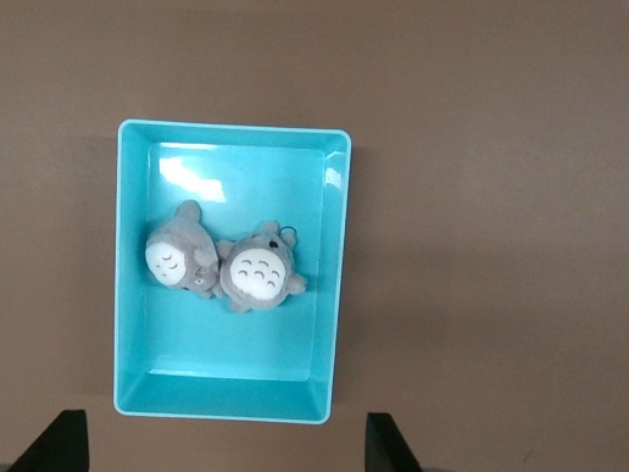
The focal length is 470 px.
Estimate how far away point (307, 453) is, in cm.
63.9
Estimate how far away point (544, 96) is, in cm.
58.1
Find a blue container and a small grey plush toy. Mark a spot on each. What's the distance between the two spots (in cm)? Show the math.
Blue container: at (191, 359), depth ≈ 62.1 cm
Small grey plush toy: at (181, 253), depth ≈ 52.2 cm
Difference in the image plane ≈ 13.8 cm
Depth difference = 62.1 − 52.2 = 9.9 cm
Total distance = √(difference in the image plane² + depth difference²) = √(13.8² + 9.9²) = 17.0 cm
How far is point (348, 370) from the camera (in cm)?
62.5
